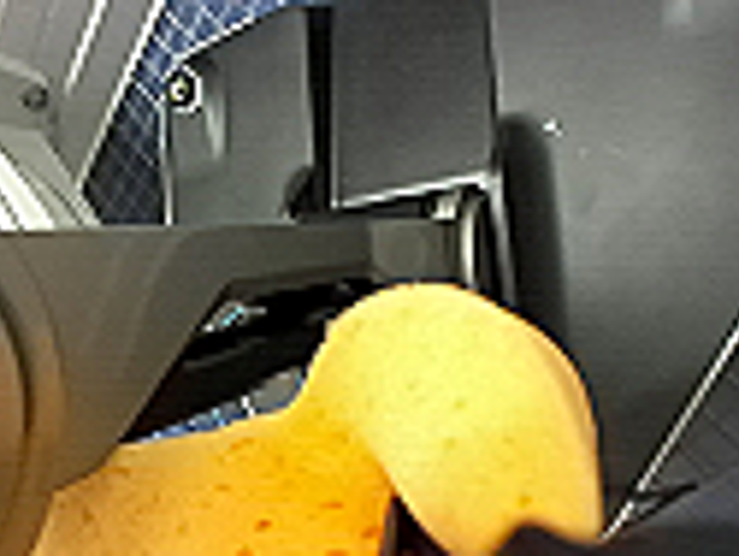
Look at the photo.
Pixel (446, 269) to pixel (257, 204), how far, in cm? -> ~29.2cm
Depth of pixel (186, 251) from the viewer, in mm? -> ~188mm
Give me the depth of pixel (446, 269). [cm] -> ~35.2cm
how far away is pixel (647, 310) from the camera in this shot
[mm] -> ~377mm
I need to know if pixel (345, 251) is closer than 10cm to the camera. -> no
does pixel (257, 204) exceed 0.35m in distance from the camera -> yes
